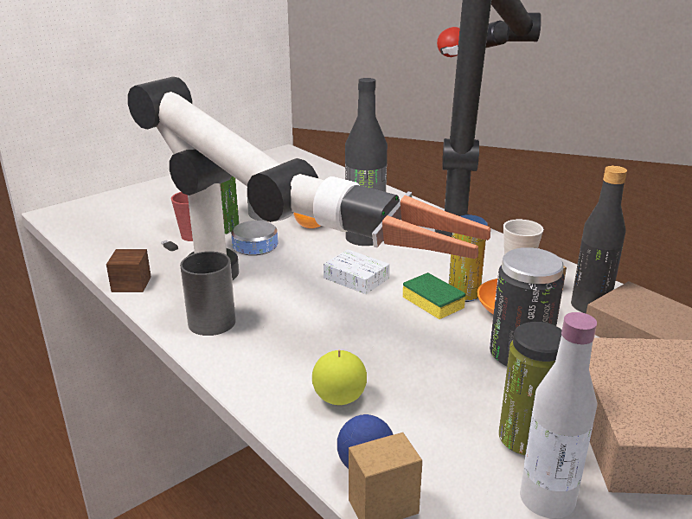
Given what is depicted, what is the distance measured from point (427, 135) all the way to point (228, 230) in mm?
3540

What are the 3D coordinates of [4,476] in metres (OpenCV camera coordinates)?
(-0.996, 0.633, 2.040)

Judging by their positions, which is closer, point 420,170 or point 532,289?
point 532,289

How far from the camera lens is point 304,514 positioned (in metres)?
1.914

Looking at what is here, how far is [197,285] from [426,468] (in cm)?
41.9

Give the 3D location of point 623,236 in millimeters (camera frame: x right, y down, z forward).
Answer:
(413, -34, 1041)

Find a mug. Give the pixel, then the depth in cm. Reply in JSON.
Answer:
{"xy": [208, 292], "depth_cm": 101.3}

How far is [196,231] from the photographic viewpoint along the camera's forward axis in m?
1.147

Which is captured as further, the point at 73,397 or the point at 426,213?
the point at 73,397

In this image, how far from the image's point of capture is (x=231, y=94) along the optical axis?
166.3cm

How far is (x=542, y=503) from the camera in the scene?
29.05 inches

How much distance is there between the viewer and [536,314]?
3.021 feet

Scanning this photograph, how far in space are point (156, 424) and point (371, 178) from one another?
1028 mm

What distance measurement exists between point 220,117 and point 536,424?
1.190 meters

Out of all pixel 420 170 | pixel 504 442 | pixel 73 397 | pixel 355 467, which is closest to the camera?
pixel 355 467

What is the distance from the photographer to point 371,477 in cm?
69.6

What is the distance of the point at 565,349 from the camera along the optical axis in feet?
2.188

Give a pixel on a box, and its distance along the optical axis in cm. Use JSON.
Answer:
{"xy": [640, 315], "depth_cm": 101.2}

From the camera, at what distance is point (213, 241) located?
1153mm
